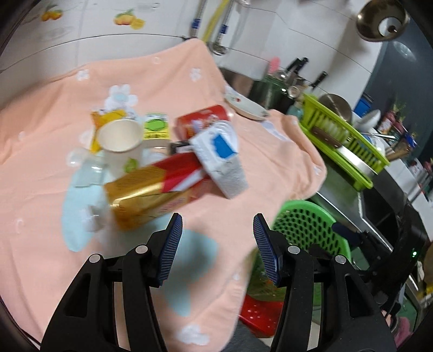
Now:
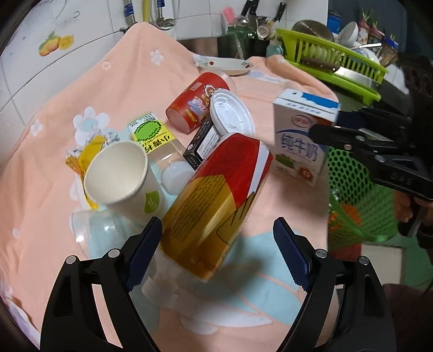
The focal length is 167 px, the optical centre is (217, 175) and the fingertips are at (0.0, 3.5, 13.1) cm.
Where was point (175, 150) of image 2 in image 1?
[166, 146]
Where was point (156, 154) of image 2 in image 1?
[153, 142]
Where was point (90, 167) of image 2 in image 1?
[106, 124]
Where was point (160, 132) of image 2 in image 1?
[163, 130]
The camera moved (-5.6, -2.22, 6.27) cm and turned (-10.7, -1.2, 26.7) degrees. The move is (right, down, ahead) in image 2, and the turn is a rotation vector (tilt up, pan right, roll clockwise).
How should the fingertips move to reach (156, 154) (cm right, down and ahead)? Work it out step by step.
Match in image 1: (153, 142)
Lens distortion: too large to triangulate
Estimated depth ≈ 19.7 cm
Right of the camera ≈ -7.6 cm
Down from the camera ≈ -2.6 cm
From the fingertips = (right, down, depth) - fingertips = (-7.6, -2.6, 19.7) - (0.0, 3.5, 13.1) = (-7.6, -6.1, 6.6) cm
Between the fingers? no
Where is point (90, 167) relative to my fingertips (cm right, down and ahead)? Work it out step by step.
Match in image 1: (106, 124)
Lens distortion: too large to triangulate
Estimated depth ≈ 13.2 cm
Right of the camera ≈ -12.8 cm
Down from the camera ≈ -0.8 cm
From the fingertips = (right, down, depth) - fingertips = (-12.8, -0.8, 13.2) - (0.0, 3.5, 13.1) = (-12.8, -4.3, 0.1) cm
Between the fingers? no
